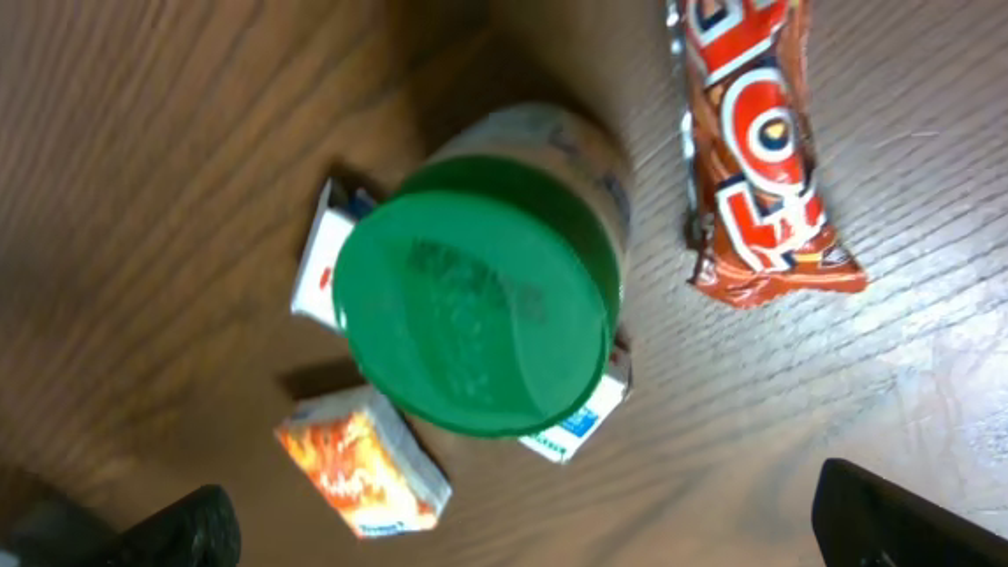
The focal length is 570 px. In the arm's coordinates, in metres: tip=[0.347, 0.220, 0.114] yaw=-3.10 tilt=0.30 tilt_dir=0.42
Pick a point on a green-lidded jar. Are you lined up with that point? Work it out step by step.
Green-lidded jar: at (477, 291)
Going straight down, the gripper lands at: (559, 388)
Offset right in the image ≈ -0.018 m
Offset up in the image ≈ 0.022 m
Image right, in the arm's axes = (cos(yaw), sin(yaw)) = (cos(-3.10), sin(-3.10)) = (-0.999, -0.042)
Image up, in the arm's axes = (-sin(yaw), cos(yaw)) = (0.042, -0.999)
Move = offset right * image right + offset up * image up = -0.018 * (-0.999, -0.042) + 0.022 * (0.042, -0.999) = (0.019, -0.021) m
Goal = tip + move = (0.347, 0.220) + (0.019, -0.021) = (0.366, 0.199) m
Length of the move = sqrt(0.019^2 + (-0.021)^2) = 0.028 m
Lined up (within 0.02 m)? 0.028 >= 0.02, so no
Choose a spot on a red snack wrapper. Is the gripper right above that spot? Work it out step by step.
Red snack wrapper: at (760, 150)
Going straight down, the gripper lands at: (559, 388)
Offset right in the image ≈ 0.038 m
Offset up in the image ≈ 0.041 m
Image right, in the arm's axes = (cos(yaw), sin(yaw)) = (cos(-3.10), sin(-3.10)) = (-0.999, -0.042)
Image up, in the arm's axes = (-sin(yaw), cos(yaw)) = (0.042, -0.999)
Move = offset right * image right + offset up * image up = 0.038 * (-0.999, -0.042) + 0.041 * (0.042, -0.999) = (-0.036, -0.043) m
Goal = tip + move = (0.347, 0.220) + (-0.036, -0.043) = (0.311, 0.177) m
Length of the move = sqrt((-0.036)^2 + (-0.043)^2) = 0.056 m
Lined up (within 0.02 m)? 0.056 >= 0.02, so no
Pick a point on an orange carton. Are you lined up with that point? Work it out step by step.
Orange carton: at (363, 462)
Going straight down, the gripper lands at: (559, 388)
Offset right in the image ≈ -0.094 m
Offset up in the image ≈ -0.103 m
Image right, in the arm's axes = (cos(yaw), sin(yaw)) = (cos(-3.10), sin(-3.10)) = (-0.999, -0.042)
Image up, in the arm's axes = (-sin(yaw), cos(yaw)) = (0.042, -0.999)
Move = offset right * image right + offset up * image up = -0.094 * (-0.999, -0.042) + (-0.103) * (0.042, -0.999) = (0.090, 0.107) m
Goal = tip + move = (0.347, 0.220) + (0.090, 0.107) = (0.437, 0.327) m
Length of the move = sqrt(0.090^2 + 0.107^2) = 0.140 m
Lined up (within 0.02 m)? 0.140 >= 0.02, so no
